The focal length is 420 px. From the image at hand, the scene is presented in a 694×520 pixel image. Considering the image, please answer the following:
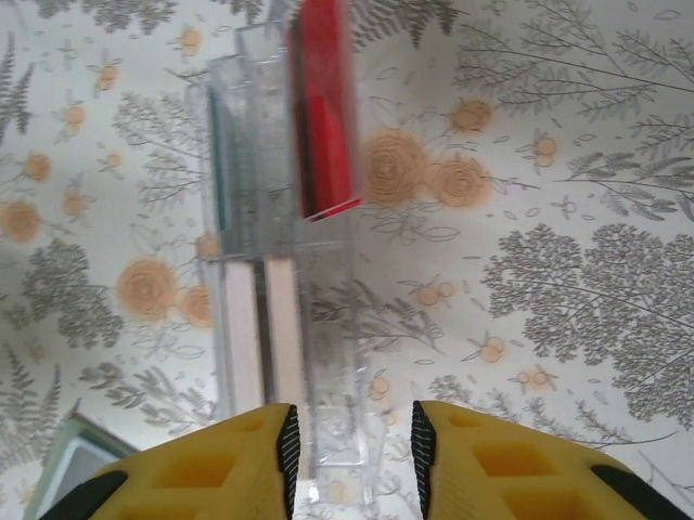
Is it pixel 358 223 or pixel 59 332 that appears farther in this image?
pixel 59 332

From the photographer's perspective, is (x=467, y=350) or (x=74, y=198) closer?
(x=467, y=350)

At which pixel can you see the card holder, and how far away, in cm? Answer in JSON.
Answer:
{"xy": [332, 374], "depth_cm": 25.5}

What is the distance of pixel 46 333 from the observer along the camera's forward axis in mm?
285

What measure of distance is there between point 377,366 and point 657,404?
0.154m

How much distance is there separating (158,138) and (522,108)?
224 mm

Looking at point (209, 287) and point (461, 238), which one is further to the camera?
point (209, 287)

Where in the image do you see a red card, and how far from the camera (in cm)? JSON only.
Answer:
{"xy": [325, 119], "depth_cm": 16.1}

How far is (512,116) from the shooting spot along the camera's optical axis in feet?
0.787

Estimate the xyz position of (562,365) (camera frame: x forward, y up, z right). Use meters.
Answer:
(0.236, -0.059, 0.119)

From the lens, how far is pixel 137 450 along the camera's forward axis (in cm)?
27.5

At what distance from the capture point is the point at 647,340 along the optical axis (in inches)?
9.01

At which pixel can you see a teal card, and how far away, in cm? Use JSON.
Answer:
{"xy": [220, 161], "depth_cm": 26.6}

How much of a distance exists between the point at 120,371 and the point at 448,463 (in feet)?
0.895

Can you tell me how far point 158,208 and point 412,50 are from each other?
186 millimetres

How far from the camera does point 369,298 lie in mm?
252

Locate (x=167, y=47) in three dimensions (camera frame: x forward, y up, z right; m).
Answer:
(0.272, 0.138, -0.118)

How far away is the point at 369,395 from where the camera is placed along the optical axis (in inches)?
9.91

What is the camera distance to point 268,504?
0.064m

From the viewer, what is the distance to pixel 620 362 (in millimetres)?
231
